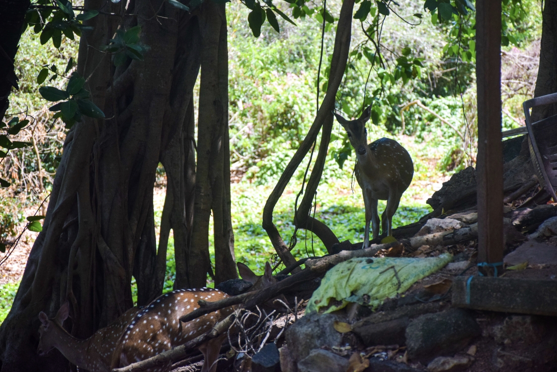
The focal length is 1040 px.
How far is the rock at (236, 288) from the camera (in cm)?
896.1
